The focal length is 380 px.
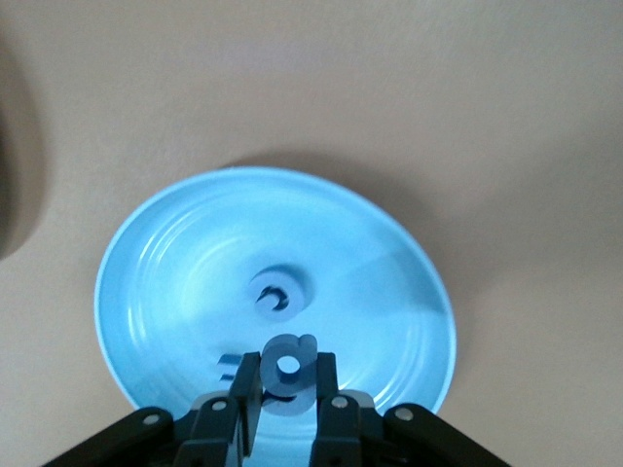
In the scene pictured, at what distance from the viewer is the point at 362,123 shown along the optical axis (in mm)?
183

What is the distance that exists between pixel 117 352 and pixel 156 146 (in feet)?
0.414

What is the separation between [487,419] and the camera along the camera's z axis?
233mm

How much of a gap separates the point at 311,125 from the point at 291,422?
187mm

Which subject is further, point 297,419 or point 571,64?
point 297,419

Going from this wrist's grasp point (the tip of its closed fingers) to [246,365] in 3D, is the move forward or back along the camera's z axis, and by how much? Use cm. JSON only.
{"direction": "back", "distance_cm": 1.9}

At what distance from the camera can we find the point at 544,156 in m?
0.177

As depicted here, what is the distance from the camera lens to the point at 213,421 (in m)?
0.108

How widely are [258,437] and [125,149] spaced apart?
0.654 ft

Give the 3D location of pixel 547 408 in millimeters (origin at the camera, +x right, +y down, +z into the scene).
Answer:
(140, 104, 224)

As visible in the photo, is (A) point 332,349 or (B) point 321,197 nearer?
(B) point 321,197

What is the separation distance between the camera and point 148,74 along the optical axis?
0.189 metres

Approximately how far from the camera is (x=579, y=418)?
8.79 inches

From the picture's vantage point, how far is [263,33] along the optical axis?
0.175 metres

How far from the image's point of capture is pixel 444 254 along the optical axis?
200 millimetres

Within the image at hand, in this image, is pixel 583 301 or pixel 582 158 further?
pixel 583 301

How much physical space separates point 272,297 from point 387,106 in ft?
0.382

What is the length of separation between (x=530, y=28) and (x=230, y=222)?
0.165 m

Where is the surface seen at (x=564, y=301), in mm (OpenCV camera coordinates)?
(134, 35, 200)

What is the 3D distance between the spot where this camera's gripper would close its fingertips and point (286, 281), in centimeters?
5.6

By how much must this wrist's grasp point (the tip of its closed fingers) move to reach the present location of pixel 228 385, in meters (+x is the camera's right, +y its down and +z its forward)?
(-0.043, 0.036, 0.075)

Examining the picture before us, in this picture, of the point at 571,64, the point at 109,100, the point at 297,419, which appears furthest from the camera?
the point at 297,419

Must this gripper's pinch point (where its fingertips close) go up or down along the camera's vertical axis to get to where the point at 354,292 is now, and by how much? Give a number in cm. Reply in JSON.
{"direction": "up", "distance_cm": 2.8}

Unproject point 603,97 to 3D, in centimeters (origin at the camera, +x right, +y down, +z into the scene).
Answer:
(12.8, -6.1, 16.5)

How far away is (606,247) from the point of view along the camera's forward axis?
187 millimetres

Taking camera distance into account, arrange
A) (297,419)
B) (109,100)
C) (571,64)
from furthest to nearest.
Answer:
1. (297,419)
2. (109,100)
3. (571,64)

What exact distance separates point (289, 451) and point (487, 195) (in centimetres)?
20.2
